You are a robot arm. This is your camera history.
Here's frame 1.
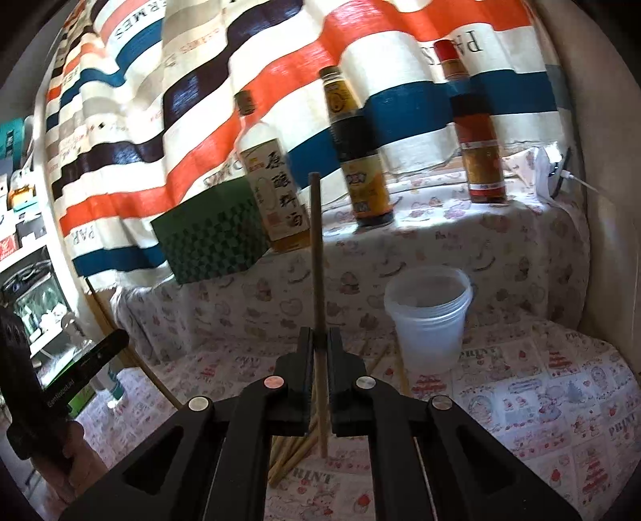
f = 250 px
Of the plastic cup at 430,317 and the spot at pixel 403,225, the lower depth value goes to the plastic cup at 430,317.
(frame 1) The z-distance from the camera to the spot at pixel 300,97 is 29.5 cm.
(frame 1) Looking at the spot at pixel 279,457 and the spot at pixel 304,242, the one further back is the spot at pixel 304,242.
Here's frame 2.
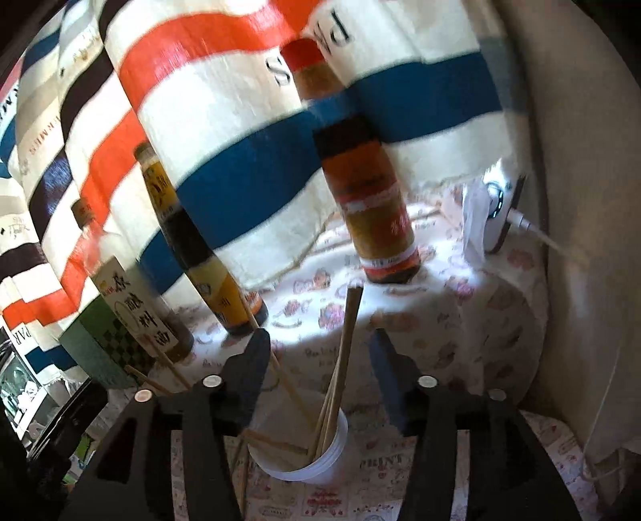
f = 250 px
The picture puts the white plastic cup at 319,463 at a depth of 15.2 cm.
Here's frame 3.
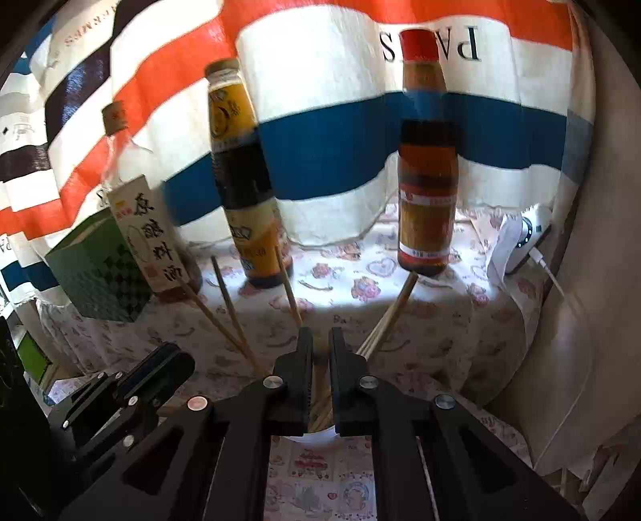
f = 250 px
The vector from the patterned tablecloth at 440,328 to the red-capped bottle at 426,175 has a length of 16.6 cm.
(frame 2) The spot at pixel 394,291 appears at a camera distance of 22.6 cm.
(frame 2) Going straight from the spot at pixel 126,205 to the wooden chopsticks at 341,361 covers 28.9 cm.
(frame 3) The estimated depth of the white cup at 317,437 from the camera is 18.5 cm.
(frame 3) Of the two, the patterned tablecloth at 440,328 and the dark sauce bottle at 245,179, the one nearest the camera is the dark sauce bottle.
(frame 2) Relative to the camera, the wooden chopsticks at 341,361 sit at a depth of 17.3 cm.
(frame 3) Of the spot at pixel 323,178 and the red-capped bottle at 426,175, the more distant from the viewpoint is the red-capped bottle at 426,175.
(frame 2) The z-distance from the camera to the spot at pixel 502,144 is 16.1 cm.
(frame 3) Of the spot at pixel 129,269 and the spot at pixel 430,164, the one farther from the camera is the spot at pixel 129,269.
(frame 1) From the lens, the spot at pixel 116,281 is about 47.9 cm away.
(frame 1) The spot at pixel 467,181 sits 29.9 cm from the camera.
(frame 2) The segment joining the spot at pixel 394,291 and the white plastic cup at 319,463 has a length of 16.9 cm.
